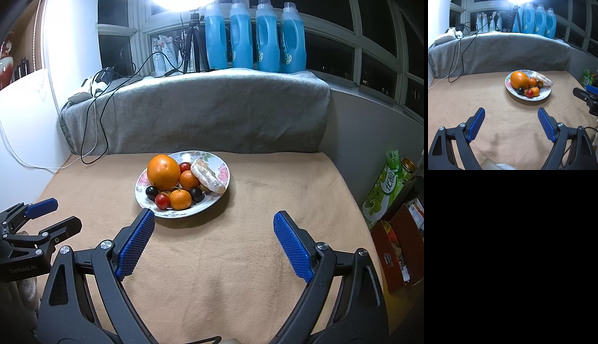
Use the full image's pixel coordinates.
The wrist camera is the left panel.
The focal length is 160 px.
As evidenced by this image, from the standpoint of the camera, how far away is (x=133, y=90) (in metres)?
0.321

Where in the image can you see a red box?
[397, 246]

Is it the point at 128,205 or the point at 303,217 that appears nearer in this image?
the point at 303,217

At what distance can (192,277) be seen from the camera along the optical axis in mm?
173

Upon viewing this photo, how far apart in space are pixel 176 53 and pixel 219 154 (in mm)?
669

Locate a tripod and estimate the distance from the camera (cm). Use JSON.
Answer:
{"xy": [195, 41], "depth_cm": 36.0}

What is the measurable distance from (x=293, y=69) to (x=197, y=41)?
13.17 inches

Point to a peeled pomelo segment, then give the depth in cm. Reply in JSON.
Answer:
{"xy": [208, 175], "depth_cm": 24.5}

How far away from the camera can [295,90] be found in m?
0.281

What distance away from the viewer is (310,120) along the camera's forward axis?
1.006 feet

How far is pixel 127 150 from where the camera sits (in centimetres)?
43.3

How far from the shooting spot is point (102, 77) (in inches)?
14.78

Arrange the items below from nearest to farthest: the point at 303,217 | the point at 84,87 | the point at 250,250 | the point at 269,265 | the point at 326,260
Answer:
the point at 326,260 → the point at 269,265 → the point at 250,250 → the point at 303,217 → the point at 84,87

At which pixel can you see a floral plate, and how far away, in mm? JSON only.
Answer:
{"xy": [221, 169], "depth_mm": 305}

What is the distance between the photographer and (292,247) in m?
0.078

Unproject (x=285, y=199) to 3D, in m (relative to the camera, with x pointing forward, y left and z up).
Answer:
(0.263, -0.126, -0.057)

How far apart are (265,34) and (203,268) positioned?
64.4cm

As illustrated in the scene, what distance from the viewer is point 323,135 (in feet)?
1.051

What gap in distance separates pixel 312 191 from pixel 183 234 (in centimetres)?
24.1

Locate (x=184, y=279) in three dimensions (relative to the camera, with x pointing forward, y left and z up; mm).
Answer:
(170, 36, -143)

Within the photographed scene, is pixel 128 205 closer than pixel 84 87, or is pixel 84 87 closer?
pixel 128 205
